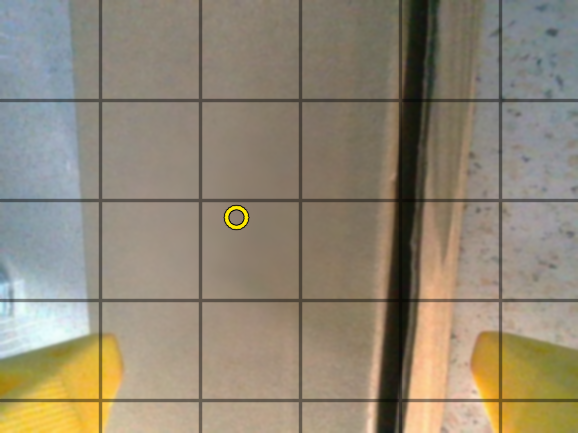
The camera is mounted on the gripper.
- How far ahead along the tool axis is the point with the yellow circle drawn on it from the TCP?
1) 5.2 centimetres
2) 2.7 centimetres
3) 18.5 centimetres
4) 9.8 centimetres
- 1) 5.2 centimetres
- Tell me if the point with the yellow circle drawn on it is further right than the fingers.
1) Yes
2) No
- 2) No
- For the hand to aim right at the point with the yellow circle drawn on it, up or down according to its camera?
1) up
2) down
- 1) up
